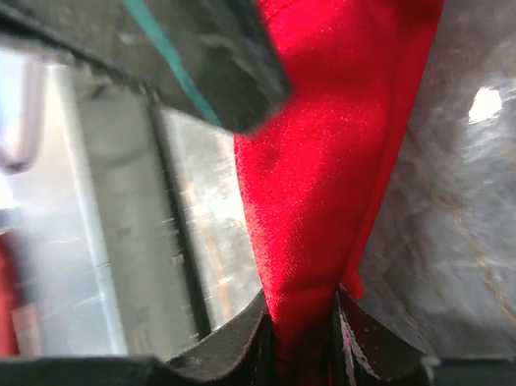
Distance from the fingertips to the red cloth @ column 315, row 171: 62 mm.
